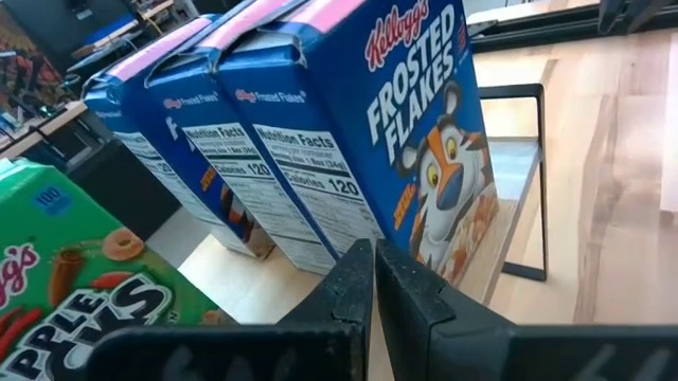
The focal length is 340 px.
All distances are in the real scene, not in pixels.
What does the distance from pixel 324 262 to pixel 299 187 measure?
5.7 centimetres

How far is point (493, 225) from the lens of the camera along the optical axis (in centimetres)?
16.3

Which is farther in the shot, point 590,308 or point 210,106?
point 590,308

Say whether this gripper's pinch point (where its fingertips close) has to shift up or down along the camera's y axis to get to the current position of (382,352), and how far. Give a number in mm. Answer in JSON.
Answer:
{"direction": "down", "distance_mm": 47}

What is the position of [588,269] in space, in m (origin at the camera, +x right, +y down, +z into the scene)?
(0.198, 0.061, 0.273)

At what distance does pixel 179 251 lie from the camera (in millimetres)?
2034

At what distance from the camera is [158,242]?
2185mm

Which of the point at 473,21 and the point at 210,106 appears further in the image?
the point at 473,21

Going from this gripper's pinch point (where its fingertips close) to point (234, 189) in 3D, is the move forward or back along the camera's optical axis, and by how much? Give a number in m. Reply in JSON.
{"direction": "forward", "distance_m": 0.041}

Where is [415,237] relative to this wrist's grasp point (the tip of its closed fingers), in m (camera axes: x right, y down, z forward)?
(0.016, -0.003, 0.014)

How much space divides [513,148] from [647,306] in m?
0.165

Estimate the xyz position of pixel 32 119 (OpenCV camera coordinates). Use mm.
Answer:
(-1987, -481, 2180)

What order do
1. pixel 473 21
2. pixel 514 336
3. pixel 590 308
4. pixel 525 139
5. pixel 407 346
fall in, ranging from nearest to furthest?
pixel 514 336 < pixel 407 346 < pixel 525 139 < pixel 590 308 < pixel 473 21

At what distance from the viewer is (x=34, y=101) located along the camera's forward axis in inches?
92.20

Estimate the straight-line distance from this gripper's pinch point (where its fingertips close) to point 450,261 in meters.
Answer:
0.051

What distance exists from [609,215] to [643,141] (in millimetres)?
105

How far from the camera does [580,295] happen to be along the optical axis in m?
0.262

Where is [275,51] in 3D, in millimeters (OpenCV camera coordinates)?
(-16, -34, 83)

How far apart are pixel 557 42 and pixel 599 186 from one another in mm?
312

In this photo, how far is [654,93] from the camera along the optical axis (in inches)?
14.82

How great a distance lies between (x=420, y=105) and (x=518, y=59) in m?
0.519

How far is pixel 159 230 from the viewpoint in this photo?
230.1 centimetres

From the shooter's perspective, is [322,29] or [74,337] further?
[74,337]

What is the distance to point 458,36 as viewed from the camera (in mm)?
118

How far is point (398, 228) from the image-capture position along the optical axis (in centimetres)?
11.5

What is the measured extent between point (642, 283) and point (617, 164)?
0.132 meters

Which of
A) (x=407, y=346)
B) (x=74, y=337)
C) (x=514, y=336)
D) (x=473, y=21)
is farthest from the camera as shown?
(x=473, y=21)
